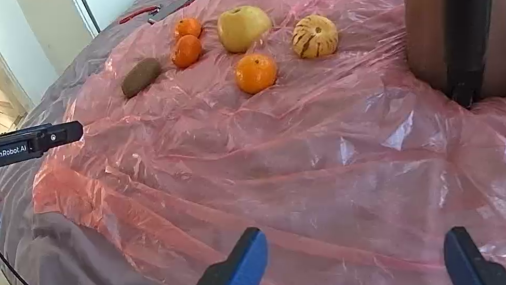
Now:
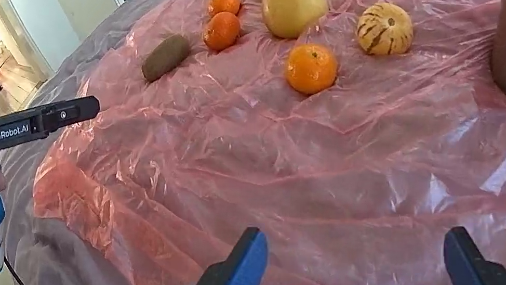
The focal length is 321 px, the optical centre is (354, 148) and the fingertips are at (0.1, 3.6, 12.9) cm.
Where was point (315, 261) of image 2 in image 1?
[255, 207]
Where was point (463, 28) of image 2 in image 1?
[382, 28]
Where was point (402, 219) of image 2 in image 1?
[320, 172]
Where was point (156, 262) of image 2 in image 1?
[139, 227]
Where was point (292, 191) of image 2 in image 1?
[240, 162]
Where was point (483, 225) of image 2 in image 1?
[384, 172]
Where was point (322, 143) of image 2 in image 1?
[263, 127]
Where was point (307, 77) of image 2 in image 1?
[251, 79]
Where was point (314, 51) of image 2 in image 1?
[257, 58]
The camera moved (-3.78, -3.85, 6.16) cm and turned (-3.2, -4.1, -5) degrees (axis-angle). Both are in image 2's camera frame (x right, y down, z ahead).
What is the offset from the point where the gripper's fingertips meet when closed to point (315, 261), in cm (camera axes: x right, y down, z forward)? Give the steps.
Match in image 1: (255, 207)
Lens distortion: small
Corrected for the turn = (255, 207) rotated by (3.2, 4.1, 5) degrees = (276, 180)
Shift in y = 180 - 261 = -81 px
Pixels from centre = 180 - 148 = 32 px
Depth = (focal length * move down - pixels from centre * move ahead) / shift = (321 * (-3.85) - 32 * 6.16) / (-81) = (-1235.85 - 197.12) / (-81) = -1432.97 / (-81) = 17.7 cm
Right of the camera ≈ -2.3 cm
Down from the camera ≈ 6.6 cm
Offset = (right, down, depth) - fingertips = (-2.3, 6.6, 17.7) - (0.1, 3.6, 12.9) = (-2.4, 3.0, 4.8) cm
Between the fingers? no
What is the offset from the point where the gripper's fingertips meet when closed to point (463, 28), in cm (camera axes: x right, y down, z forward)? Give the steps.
Match in image 1: (382, 28)
Lens distortion: too large to triangulate
Depth ≈ 30.0 cm
Right of the camera ≈ 11.2 cm
Down from the camera ≈ -12.3 cm
Offset = (right, down, depth) - fingertips = (11.2, -12.3, 30.0) - (0.1, 3.6, 12.9) = (11.1, -15.9, 17.1) cm
Between the fingers? no
